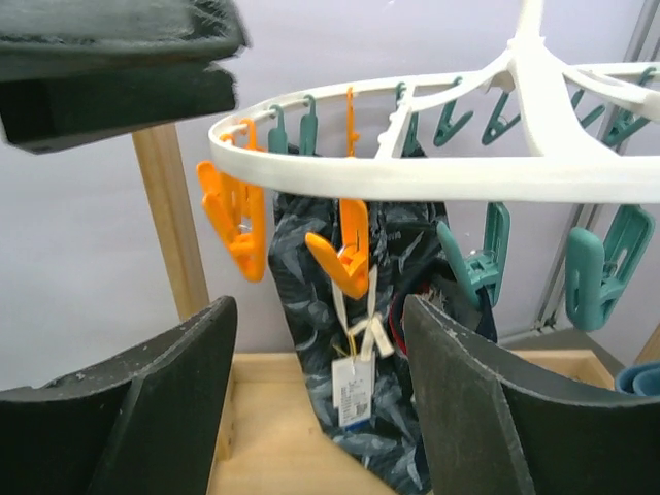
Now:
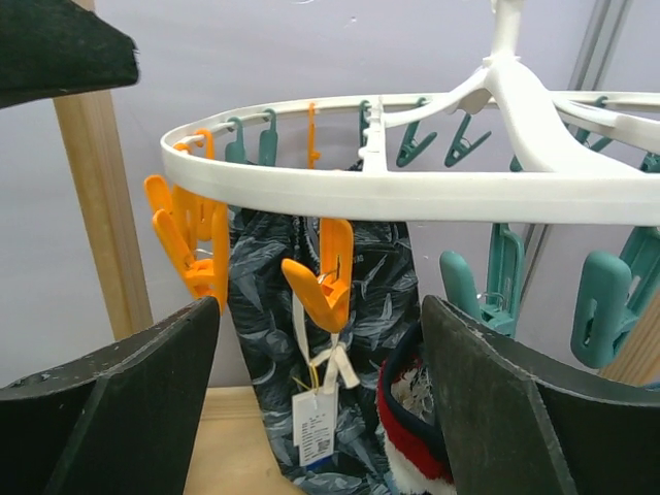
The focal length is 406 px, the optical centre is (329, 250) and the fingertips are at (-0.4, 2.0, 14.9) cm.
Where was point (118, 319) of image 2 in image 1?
[178, 287]
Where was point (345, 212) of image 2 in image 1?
[355, 194]
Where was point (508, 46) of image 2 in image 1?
[534, 27]
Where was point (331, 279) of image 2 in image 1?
[351, 251]
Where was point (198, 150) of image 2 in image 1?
[242, 138]
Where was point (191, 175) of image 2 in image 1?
[231, 163]
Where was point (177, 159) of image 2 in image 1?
[221, 149]
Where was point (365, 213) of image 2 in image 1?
[372, 195]
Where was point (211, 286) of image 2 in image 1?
[252, 256]
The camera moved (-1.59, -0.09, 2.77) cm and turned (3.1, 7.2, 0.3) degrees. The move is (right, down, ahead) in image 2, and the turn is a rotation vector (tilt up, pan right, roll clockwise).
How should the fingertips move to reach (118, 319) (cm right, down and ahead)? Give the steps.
Match in image 1: (178, 287)
Lens distortion: small
Without the rotation = (178, 287) rotated by (-3.1, -7.2, -0.3) degrees = (116, 313)
Disparity in y = 313 - 319 = -6 px, too small to triangulate
Depth: about 29.8 cm
Right of the camera: about -15.7 cm
Down from the camera: about 5.1 cm
Offset = (right, down, depth) - fingertips = (-15.7, 5.1, 29.8) - (-0.4, 2.0, 14.9) = (-15.3, 3.1, 14.9) cm
If I closed now, would that point be between the fingertips? no
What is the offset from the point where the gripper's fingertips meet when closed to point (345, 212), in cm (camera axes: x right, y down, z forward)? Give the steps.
Match in image 1: (355, 194)
Lens distortion: small
Without the rotation = (355, 194) rotated by (-3.1, -7.2, -0.3) degrees = (304, 216)
Disparity in x = 304 - 345 = -41 px
Pixels from centre = 304 - 329 = -25 px
Depth = (focal length * move right - pixels from centre * move ahead) / disparity = (406 * (-1.59) - (-25) * 2.77) / (-41) = (-645.54 - (-69.25)) / (-41) = -576.29 / (-41) = 14.1 cm
Right of the camera = (x - centre x) * depth / focal length = (345 - 329) * 14.1 / 406 = 0.6 cm
Down from the camera = (y - centre y) * depth / focal length = (212 - 250) * 14.1 / 406 = -1.3 cm
Offset = (right, down, depth) - fingertips = (0.6, -1.3, 14.1) - (-0.4, 2.0, 14.9) = (1.0, -3.3, -0.8) cm
If I closed now, would that point be between the fingertips? no
